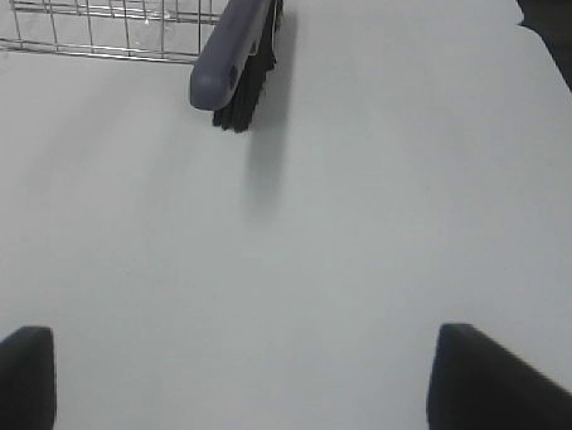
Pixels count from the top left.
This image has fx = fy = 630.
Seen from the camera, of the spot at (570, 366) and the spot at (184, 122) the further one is the spot at (184, 122).
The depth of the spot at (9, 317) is 16.2 inches.
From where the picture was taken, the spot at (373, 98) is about 24.4 inches away.
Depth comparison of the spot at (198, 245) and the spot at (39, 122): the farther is the spot at (39, 122).
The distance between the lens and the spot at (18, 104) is 22.3 inches.
